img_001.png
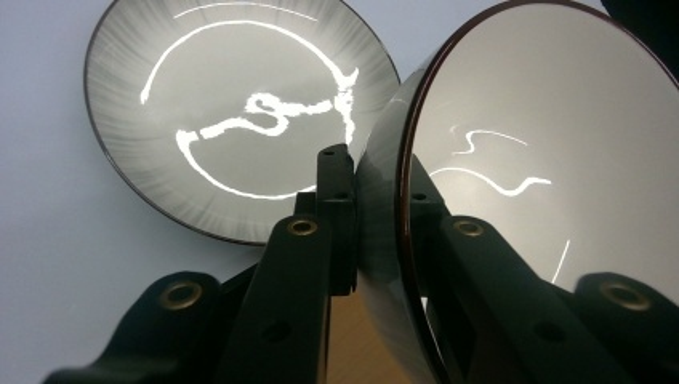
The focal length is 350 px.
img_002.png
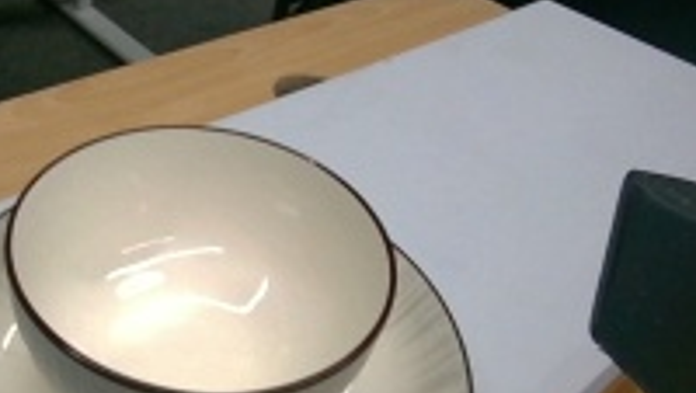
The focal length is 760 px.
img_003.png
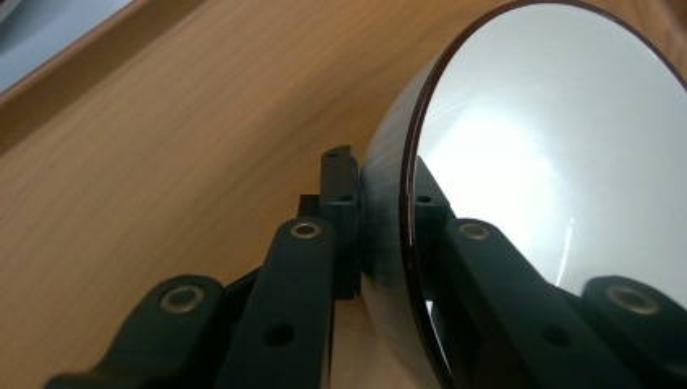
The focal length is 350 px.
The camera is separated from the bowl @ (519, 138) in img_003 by 5.5 inches.
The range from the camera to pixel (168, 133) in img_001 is 7.8 inches.
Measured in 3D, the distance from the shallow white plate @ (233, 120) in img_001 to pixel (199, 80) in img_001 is 1.3 inches.
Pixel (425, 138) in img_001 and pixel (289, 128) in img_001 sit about 4.5 inches from each other.
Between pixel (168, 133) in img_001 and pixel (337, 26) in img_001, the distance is 5.2 inches.
